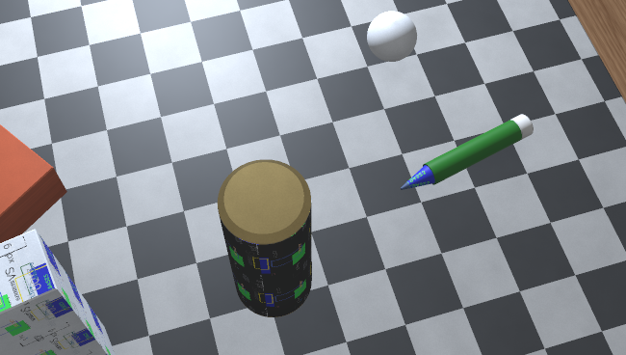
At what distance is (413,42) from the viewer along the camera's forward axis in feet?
2.140

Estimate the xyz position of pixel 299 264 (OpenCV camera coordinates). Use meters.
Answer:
(-0.008, 0.053, 0.509)

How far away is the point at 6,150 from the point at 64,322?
19.2cm

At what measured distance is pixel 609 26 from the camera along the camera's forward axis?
150.7 centimetres

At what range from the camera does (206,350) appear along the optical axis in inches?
22.19

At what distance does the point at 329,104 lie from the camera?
65.5 cm

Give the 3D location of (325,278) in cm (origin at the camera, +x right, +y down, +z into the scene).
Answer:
(0.8, 7.1, 58.8)

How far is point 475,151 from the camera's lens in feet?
2.022

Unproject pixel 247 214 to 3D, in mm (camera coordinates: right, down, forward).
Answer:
(-37, 21, 463)

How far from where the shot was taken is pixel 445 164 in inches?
24.04

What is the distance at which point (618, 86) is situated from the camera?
56.93 inches

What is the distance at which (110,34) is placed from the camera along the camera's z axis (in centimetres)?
68.8

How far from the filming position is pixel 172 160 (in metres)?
0.632

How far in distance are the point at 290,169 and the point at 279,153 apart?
159 mm
